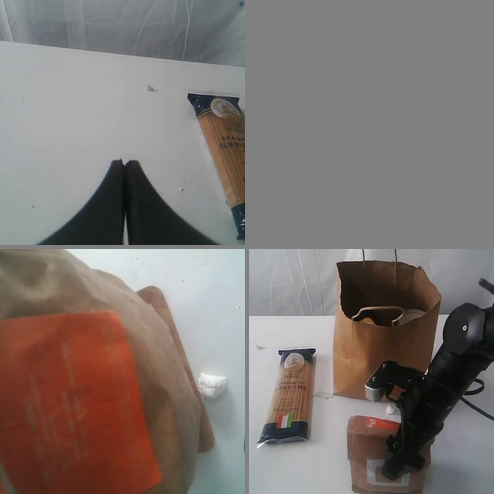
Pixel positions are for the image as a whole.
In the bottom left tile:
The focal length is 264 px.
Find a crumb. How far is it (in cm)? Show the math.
Pixel: (211, 385)
Edge pixels: (197, 384), (225, 389)
Size in the image = √((225 − 197)² + (389 − 384)²) = 28 px
Physical size ≈ 1.8 cm
Distance = focal length × physical size ÷ size in the image = 264 × 1.8 ÷ 28 = 17.0 cm
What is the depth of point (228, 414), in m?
0.179
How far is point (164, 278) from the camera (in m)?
0.183
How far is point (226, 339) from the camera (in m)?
0.175
